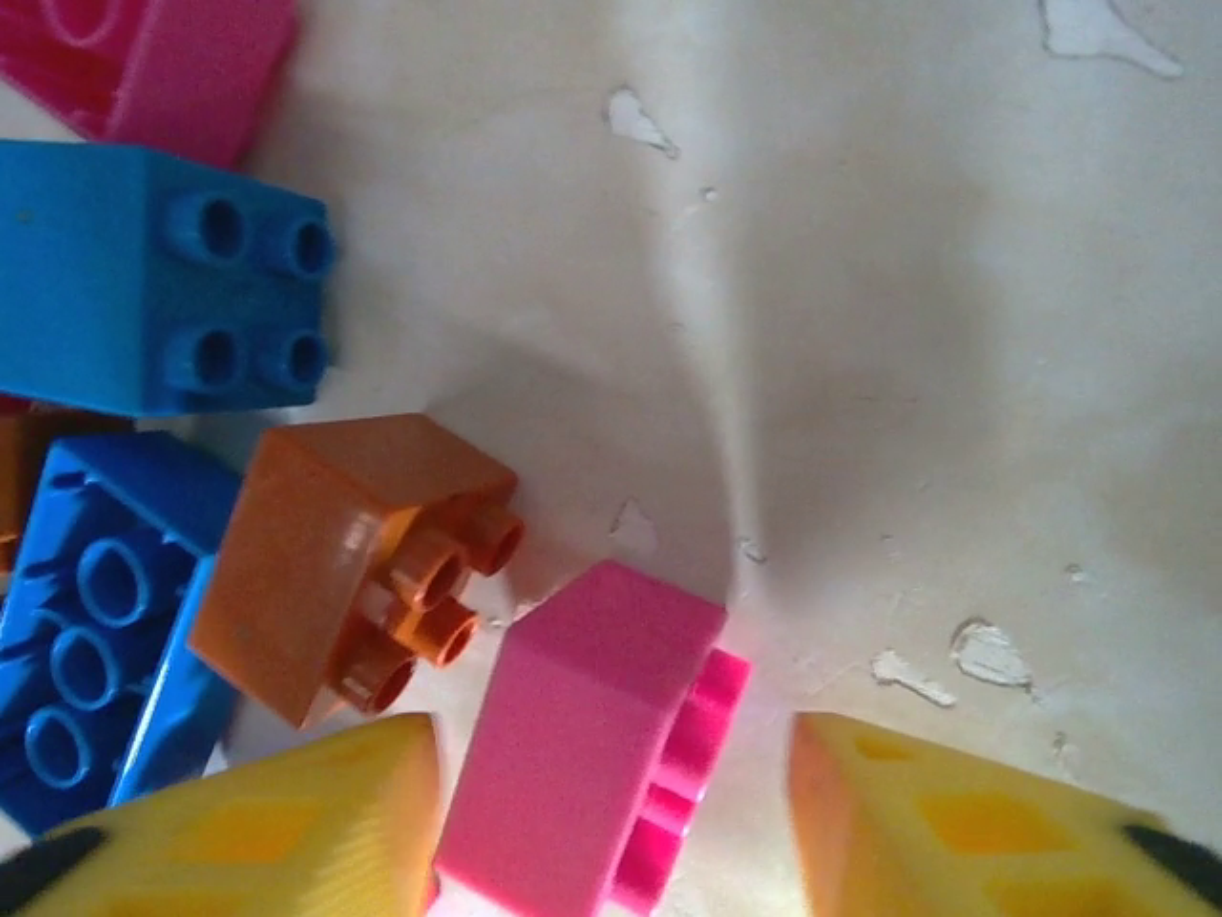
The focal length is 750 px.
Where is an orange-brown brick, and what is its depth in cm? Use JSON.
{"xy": [363, 524], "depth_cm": 8.1}
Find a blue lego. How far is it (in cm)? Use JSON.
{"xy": [163, 277], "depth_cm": 9.0}
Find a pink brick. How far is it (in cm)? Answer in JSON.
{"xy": [613, 696], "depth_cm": 7.6}
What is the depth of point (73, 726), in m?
0.12
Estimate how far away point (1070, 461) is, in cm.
8.6
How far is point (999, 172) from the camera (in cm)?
8.5
